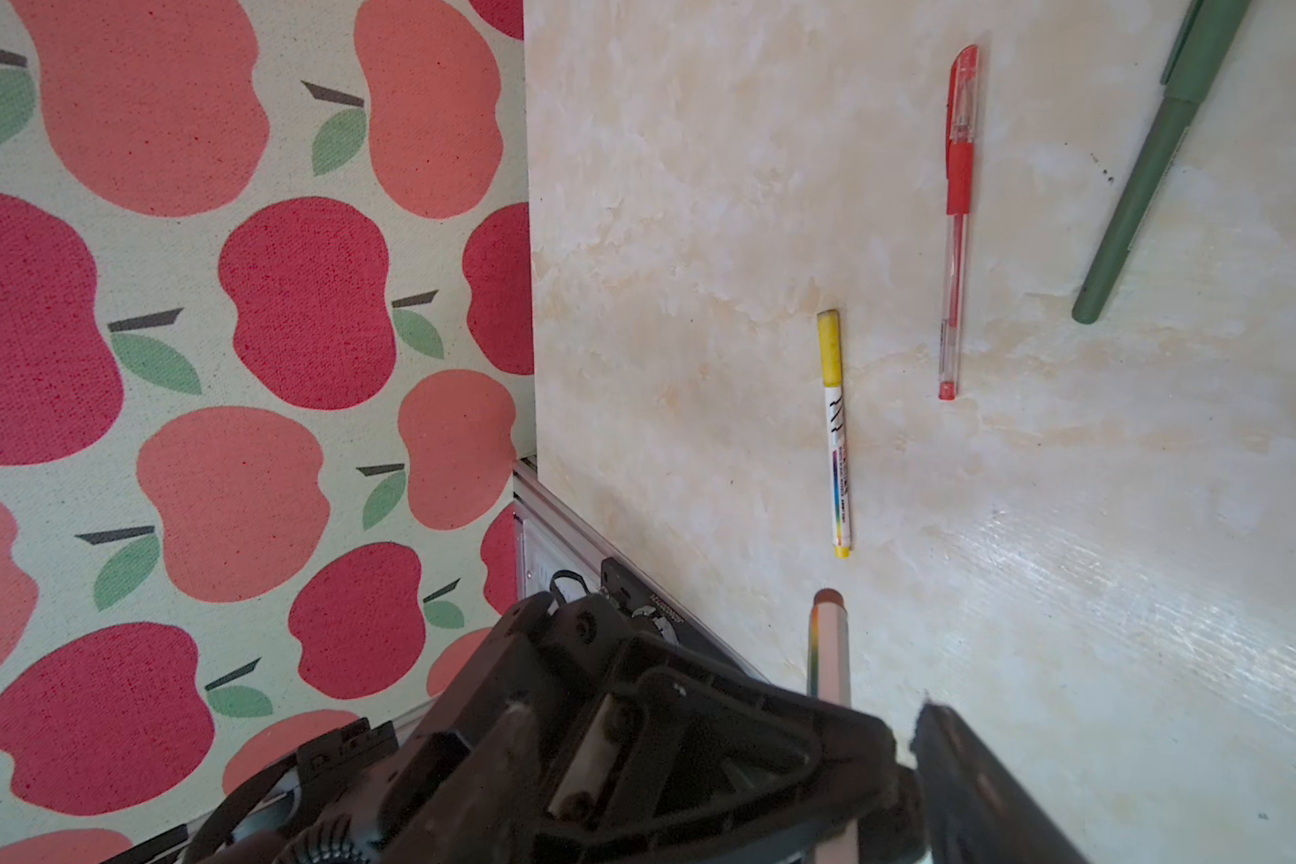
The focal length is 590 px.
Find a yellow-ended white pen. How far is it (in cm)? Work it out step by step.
Position in the image: (826, 317)
Endpoints: (828, 310), (843, 557)
Apparent size = sqrt((843 - 828)^2 + (557 - 310)^2) = 247 px
True size: about 14.1 cm
Depth = focal length * true size / apparent size = 590 * 14.1 / 247 = 33.7 cm
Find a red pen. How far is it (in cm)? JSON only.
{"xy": [961, 85], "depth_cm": 27.1}
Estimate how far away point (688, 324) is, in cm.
44.5
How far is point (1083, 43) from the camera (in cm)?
23.9
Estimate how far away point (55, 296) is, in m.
0.44
